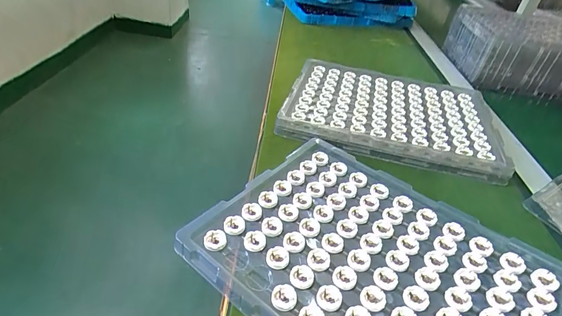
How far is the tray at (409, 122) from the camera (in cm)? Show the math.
Edge pixels: (277, 113), (513, 164)
True size ≈ 41.9 cm
Apparent size = √((513 − 277)² + (164 − 113)²) = 241 px
Focal length ≈ 340 px
Depth = focal length × true size ÷ apparent size = 340 × 41.9 ÷ 241 = 59.1 cm
